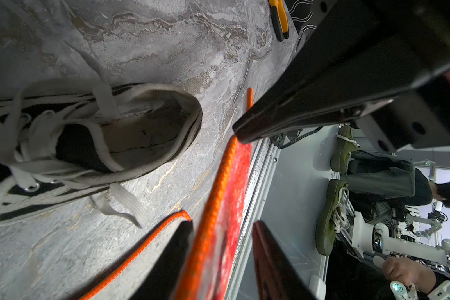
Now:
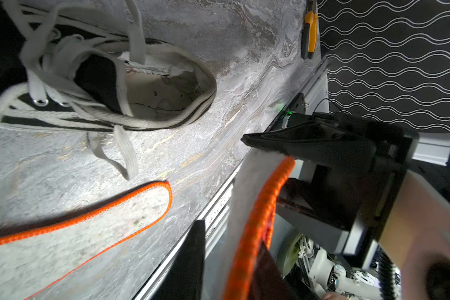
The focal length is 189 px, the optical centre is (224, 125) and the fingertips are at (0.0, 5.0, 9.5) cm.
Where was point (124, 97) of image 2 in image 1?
[107, 156]
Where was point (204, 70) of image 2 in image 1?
[183, 94]
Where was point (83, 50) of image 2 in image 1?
[55, 125]
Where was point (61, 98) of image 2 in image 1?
[49, 178]
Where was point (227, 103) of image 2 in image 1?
[219, 112]
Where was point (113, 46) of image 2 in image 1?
[84, 109]
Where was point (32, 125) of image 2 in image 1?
[31, 212]
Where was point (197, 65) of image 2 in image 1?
[175, 92]
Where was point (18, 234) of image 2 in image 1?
out of view
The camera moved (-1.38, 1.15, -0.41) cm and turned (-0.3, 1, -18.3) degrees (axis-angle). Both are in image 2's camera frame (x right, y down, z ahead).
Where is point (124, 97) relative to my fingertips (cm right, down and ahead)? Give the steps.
In image 1: (107, 156)
Lens distortion: small
Corrected for the turn = (107, 156) rotated by (0.3, -1, 18.3) degrees = (99, 116)
Parallax in x = 99 − 124 = -25 px
Pixels from centre = 99 − 224 = -125 px
Depth = (focal length × move right − pixels from centre × move ahead) ÷ parallax = (189 × (-1.38) − (-125) × (-0.41)) ÷ (-25) = (-260.82 − 51.25) ÷ (-25) = -312.07 ÷ (-25) = 12.5 cm
Right of the camera ≈ -6.6 cm
Down from the camera ≈ -1.7 cm
Offset = (right, down, depth) − fingertips = (-6.6, -1.7, 12.5) − (0.0, 5.0, 9.5) = (-6.6, -6.7, 3.0) cm
Would the fingertips close on that exact spot? no
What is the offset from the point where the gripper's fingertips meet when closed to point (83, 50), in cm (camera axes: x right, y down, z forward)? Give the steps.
In image 1: (55, 125)
Lens distortion: small
Corrected for the turn = (55, 125) rotated by (0.3, -1, 18.3) degrees = (58, 70)
Parallax in x = 58 − 83 = -25 px
Pixels from centre = 58 − 224 = -166 px
Depth = (focal length × move right − pixels from centre × move ahead) ÷ parallax = (189 × (-1.38) − (-166) × (-0.41)) ÷ (-25) = (-260.82 − 68.06) ÷ (-25) = -328.88 ÷ (-25) = 13.2 cm
Right of the camera ≈ -9.9 cm
Down from the camera ≈ -4.9 cm
Offset = (right, down, depth) − fingertips = (-9.9, -4.9, 13.2) − (0.0, 5.0, 9.5) = (-9.9, -9.9, 3.7) cm
Would the fingertips close on that exact spot? no
